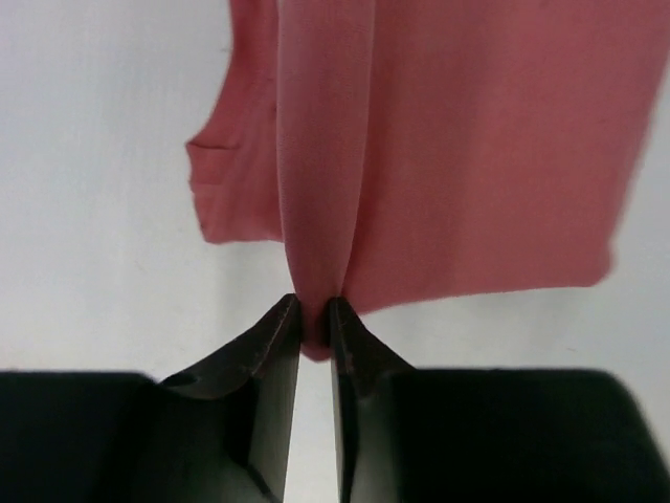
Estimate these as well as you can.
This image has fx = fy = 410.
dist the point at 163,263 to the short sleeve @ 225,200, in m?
About 0.08 metres

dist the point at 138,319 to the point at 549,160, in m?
About 0.26 metres

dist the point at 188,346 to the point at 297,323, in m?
About 0.17 metres

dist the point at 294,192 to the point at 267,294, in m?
About 0.14 metres

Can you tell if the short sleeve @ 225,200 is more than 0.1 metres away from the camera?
Yes

